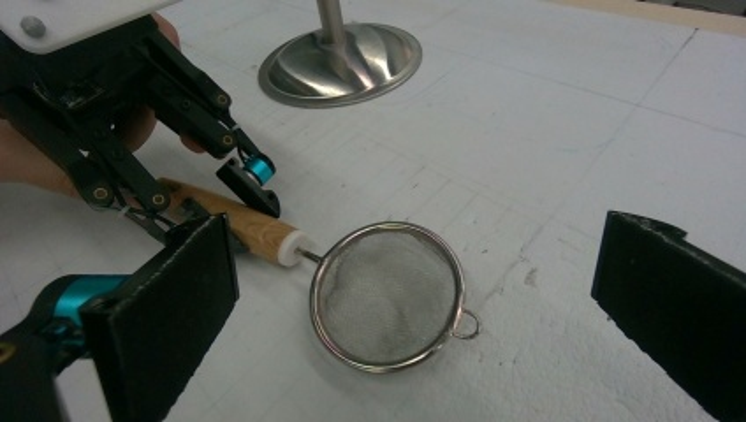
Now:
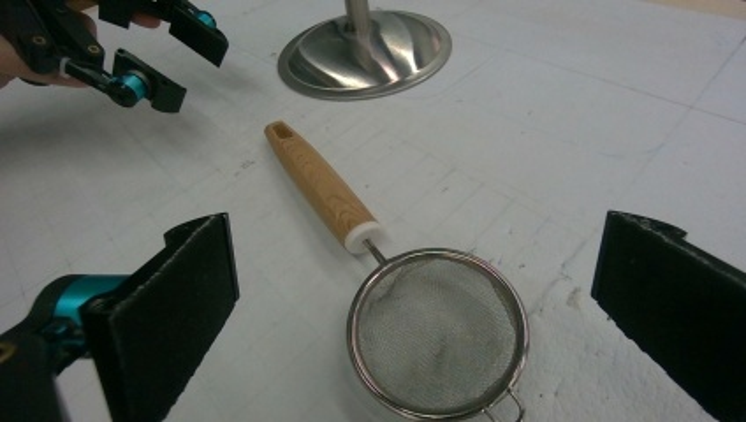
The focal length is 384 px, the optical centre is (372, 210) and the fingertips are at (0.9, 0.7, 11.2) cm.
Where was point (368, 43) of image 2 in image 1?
[344, 53]
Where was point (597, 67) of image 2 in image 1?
[554, 71]
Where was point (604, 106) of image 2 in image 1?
[560, 106]
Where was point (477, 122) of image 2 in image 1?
[445, 124]
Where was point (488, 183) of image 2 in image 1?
[454, 179]
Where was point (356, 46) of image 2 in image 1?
[333, 57]
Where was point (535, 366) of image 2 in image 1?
[495, 338]
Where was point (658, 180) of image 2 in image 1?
[608, 171]
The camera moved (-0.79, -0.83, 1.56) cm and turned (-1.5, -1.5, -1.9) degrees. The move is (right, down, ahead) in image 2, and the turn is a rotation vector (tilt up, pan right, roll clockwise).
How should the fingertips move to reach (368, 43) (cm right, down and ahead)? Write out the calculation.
In image 1: (344, 53)
Lens distortion: small
Without the rotation = (344, 53) rotated by (1.5, 1.5, 1.9) degrees = (359, 41)
Shift in x = 359 - 368 = -9 px, too small to triangulate
Depth ≈ 31.5 cm
Right of the camera = (x - centre x) · depth / focal length = (368 - 372) · 31.5 / 384 = -0.3 cm
Down from the camera = (y - centre y) · depth / focal length = (43 - 210) · 31.5 / 384 = -13.7 cm
From the fingertips = (right, down, depth) - fingertips = (-0.3, -13.7, 31.5) - (0.9, 0.7, 11.2) = (-1.2, -14.4, 20.3) cm
Would the fingertips close on that exact spot? no
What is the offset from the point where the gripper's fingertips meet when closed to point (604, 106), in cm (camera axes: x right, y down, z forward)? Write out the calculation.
In image 1: (560, 106)
Lens distortion: small
Without the rotation = (560, 106) rotated by (1.5, 1.5, 1.9) degrees = (578, 100)
Shift in x = 578 - 604 = -26 px
Pixels from centre = 578 - 372 = 206 px
Depth = (focal length · move right - pixels from centre · move ahead) / shift = (384 · (-0.79) - 206 · 1.56) / (-26) = (-303.36 - 321.36) / (-26) = -624.72 / (-26) = 24.0 cm
Right of the camera = (x - centre x) · depth / focal length = (604 - 372) · 24.0 / 384 = 14.5 cm
Down from the camera = (y - centre y) · depth / focal length = (106 - 210) · 24.0 / 384 = -6.5 cm
From the fingertips = (right, down, depth) - fingertips = (14.5, -6.5, 24.0) - (0.9, 0.7, 11.2) = (13.6, -7.2, 12.8) cm
Would the fingertips close on that exact spot? no
